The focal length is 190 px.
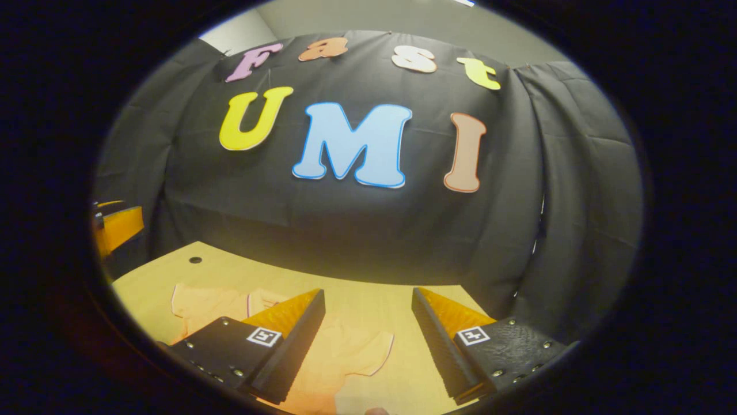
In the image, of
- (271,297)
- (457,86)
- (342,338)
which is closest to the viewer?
(342,338)

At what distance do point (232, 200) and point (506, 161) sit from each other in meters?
1.02

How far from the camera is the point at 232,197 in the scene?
0.52 m

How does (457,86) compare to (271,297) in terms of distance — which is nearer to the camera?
(271,297)

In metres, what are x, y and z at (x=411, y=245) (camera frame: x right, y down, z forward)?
(0.137, 0.119, 0.569)

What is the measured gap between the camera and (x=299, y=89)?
50.2cm

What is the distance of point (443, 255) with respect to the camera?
0.58 metres

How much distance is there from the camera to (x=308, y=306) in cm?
10.9

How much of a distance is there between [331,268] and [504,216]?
2.142 feet

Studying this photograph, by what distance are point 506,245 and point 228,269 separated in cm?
100.1

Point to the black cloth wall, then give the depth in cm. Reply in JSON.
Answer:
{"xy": [346, 230], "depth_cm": 55.5}

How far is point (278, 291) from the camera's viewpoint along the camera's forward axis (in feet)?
1.44

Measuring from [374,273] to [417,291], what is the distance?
476mm

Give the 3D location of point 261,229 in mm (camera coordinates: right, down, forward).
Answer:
(-370, 66, 546)

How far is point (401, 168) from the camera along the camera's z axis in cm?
52.8

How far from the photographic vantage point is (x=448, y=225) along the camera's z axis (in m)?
0.56

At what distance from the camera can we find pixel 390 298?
0.51 meters
